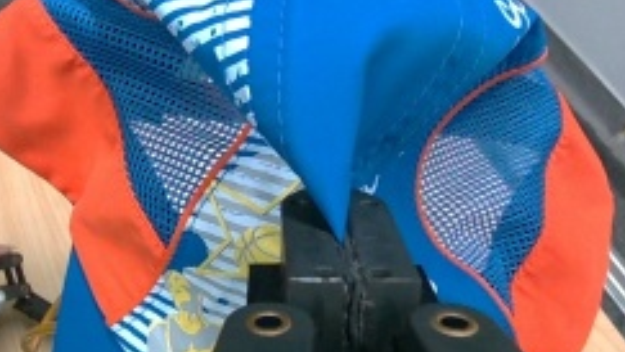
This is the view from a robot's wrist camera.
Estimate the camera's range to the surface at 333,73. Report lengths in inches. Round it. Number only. 4
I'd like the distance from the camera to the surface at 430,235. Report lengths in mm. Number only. 131
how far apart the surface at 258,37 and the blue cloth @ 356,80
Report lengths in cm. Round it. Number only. 2
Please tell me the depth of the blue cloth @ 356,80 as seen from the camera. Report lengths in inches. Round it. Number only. 4
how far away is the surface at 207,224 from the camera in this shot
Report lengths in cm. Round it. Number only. 13
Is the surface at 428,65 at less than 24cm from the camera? yes
